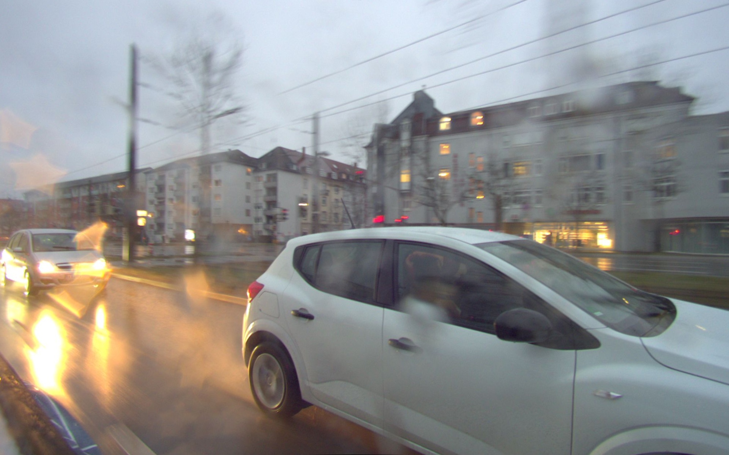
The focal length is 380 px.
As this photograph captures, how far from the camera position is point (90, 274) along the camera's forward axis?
34.8 ft

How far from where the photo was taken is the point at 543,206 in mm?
40892

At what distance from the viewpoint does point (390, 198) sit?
49.1m

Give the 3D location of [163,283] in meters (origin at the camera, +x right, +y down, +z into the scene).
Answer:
(-5.41, 1.53, 10.46)

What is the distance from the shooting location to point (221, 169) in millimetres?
70691

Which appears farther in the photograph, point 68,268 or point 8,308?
point 68,268

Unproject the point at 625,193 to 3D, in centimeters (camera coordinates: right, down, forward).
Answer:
(2608, -308, 3709)

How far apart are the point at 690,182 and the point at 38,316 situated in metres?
40.8

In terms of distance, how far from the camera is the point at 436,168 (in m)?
47.6

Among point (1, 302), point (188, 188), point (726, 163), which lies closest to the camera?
point (1, 302)

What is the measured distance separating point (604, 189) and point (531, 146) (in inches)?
330

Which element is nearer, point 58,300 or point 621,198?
point 58,300

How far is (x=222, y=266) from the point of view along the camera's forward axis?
686 inches

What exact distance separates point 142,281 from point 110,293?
84cm

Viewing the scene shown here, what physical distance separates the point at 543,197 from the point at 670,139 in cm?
1167

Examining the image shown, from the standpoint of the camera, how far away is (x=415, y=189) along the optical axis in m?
47.8

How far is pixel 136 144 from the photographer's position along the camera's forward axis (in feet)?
47.9

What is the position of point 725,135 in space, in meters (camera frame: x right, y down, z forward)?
(28.40, -6.83, 29.32)

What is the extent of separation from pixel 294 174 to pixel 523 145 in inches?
1827

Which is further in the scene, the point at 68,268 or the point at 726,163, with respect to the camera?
the point at 726,163

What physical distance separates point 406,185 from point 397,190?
63.9 inches

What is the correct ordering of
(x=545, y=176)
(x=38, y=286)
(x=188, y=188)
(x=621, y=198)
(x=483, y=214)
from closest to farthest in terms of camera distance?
(x=38, y=286) → (x=621, y=198) → (x=545, y=176) → (x=483, y=214) → (x=188, y=188)

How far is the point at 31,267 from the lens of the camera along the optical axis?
976 centimetres
